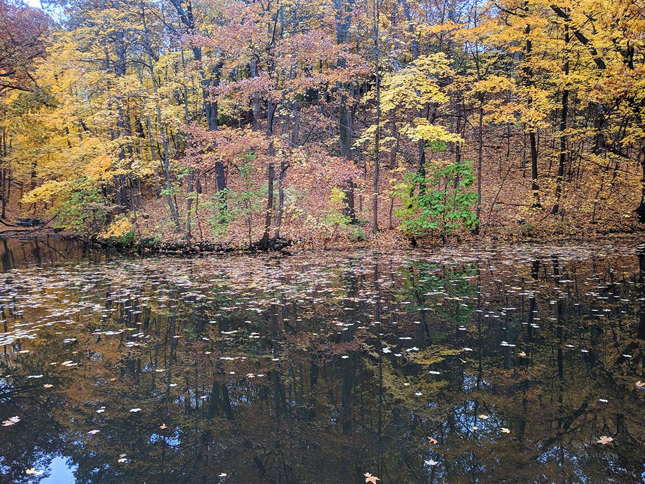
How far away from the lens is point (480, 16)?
1790 cm

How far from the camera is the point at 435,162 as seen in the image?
62.3 feet

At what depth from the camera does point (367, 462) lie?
3.31 metres

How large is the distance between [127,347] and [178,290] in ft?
12.7

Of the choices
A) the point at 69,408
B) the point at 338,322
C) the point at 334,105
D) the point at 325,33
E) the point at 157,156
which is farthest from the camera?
the point at 157,156

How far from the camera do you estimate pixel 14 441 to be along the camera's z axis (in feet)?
12.2

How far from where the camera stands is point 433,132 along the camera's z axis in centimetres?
1622

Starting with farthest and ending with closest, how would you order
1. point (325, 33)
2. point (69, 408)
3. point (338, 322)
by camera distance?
point (325, 33)
point (338, 322)
point (69, 408)

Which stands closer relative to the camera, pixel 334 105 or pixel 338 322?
pixel 338 322

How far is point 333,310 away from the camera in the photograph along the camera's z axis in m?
7.67

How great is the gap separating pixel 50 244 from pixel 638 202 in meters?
30.0

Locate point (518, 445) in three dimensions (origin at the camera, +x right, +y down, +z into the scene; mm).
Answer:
(1656, 1720, 3478)

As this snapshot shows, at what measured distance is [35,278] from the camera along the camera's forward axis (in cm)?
1205

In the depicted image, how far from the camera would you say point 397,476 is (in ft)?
10.3

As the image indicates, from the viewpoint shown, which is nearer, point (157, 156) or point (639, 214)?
point (639, 214)

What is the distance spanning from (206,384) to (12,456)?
1.86m

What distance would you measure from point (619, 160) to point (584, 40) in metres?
6.07

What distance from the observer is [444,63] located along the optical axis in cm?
1732

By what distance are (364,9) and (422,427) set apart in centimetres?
1773

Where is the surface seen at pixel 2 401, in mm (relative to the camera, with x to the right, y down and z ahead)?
(-3600, 1795, 4485)

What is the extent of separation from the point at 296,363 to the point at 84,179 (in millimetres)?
19351

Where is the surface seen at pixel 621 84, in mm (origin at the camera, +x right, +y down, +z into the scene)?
(10852, -5706, 15129)

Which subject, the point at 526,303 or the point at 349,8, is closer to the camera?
the point at 526,303
